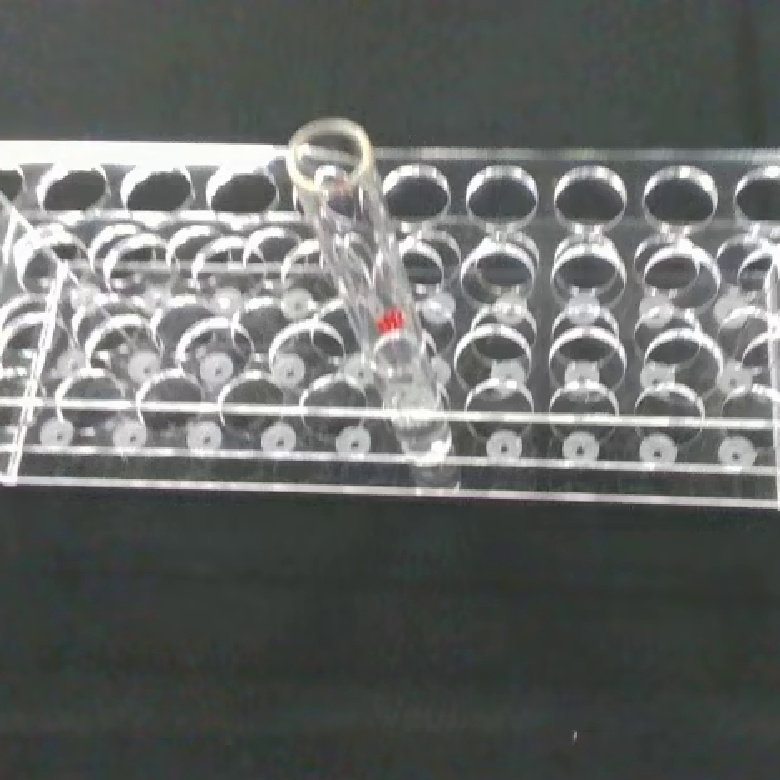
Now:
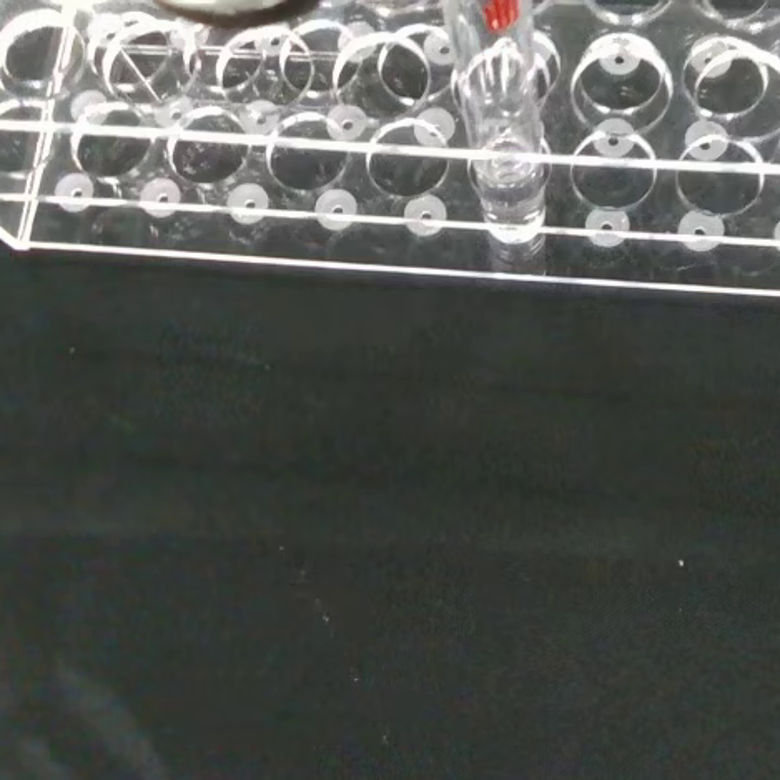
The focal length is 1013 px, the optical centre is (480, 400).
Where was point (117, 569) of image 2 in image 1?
[85, 765]
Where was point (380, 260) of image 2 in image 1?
[317, 480]
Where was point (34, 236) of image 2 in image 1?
[20, 473]
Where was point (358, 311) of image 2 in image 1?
[298, 525]
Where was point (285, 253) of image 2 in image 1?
[236, 477]
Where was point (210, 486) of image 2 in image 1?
[168, 685]
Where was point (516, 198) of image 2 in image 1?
[422, 434]
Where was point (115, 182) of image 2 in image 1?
[93, 424]
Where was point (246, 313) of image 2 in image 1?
[203, 530]
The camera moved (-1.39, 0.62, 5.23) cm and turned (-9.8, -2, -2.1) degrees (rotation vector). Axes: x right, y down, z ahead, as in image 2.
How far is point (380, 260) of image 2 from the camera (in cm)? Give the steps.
Match in image 1: (317, 480)
Lens distortion: small
Without the rotation = (317, 480) rotated by (9.8, 2, 2.1) degrees = (353, 301)
Shift in y = 301 - 260 = 41 px
Pixels from centre = 301 - 400 = -99 px
Depth = (focal length · move down - pixels from centre · move ahead) / shift = (1013 · 0.62 - (-99) · 5.23) / 41 = (628.06 - (-517.77)) / 41 = 1145.83 / 41 = 27.9 cm
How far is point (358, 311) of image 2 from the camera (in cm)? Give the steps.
Match in image 1: (298, 525)
Lens distortion: small
Without the rotation = (298, 525) rotated by (9.8, 2, 2.1) degrees = (334, 345)
Shift in y = 345 - 311 = 34 px
Pixels from centre = 345 - 400 = -55 px
Depth = (focal length · move down - pixels from centre · move ahead) / shift = (1013 · 0.62 - (-55) · 5.23) / 34 = (628.06 - (-287.65)) / 34 = 915.71 / 34 = 26.9 cm
